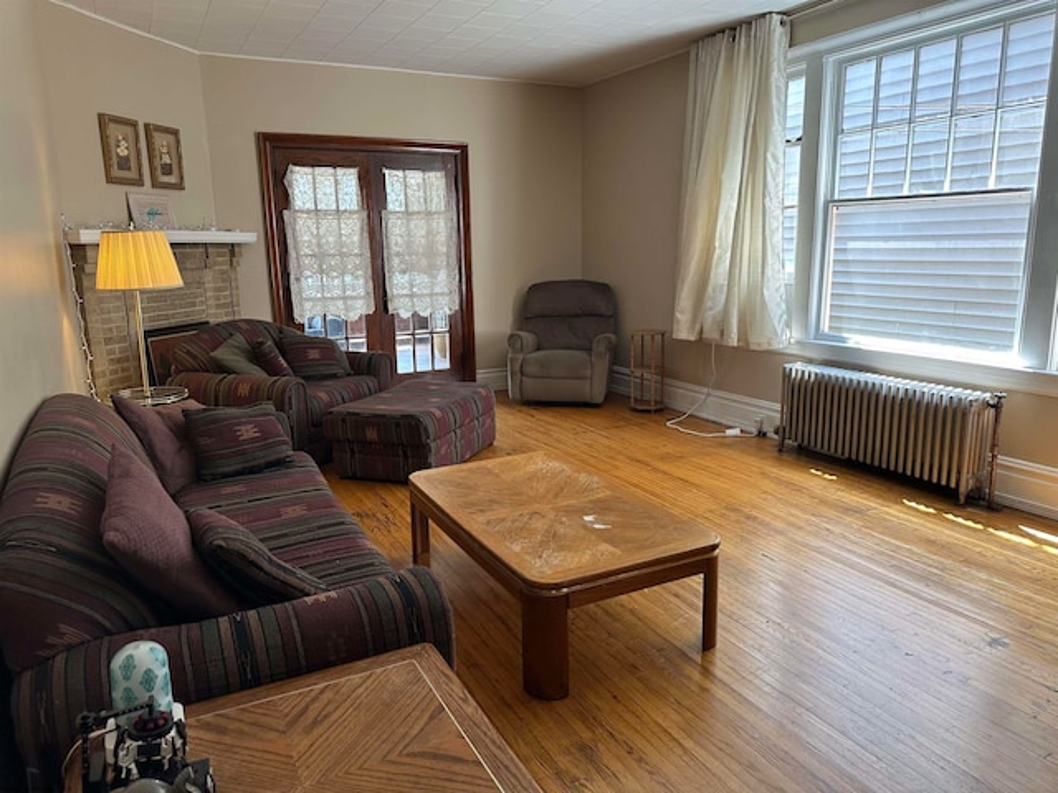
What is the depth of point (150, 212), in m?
4.922
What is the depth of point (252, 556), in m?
1.589
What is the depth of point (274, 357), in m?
4.598
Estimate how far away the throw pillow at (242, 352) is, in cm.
444.5
